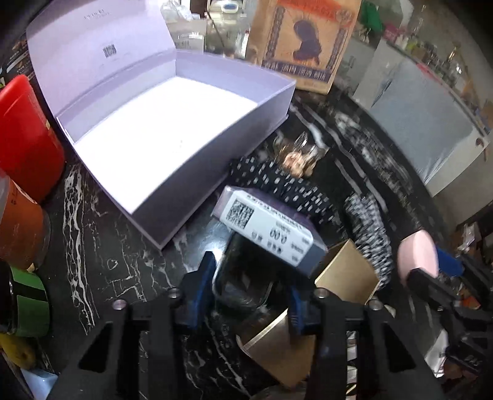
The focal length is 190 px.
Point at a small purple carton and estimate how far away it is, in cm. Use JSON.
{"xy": [271, 228], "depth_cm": 7.7}
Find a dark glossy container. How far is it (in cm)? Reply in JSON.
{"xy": [243, 277], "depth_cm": 9.9}
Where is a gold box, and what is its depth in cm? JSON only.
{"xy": [348, 271], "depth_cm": 10.8}
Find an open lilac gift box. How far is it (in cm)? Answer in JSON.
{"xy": [185, 209], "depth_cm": 14.1}
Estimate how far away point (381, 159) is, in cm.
23.0
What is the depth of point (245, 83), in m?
0.221
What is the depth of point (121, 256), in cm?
12.9
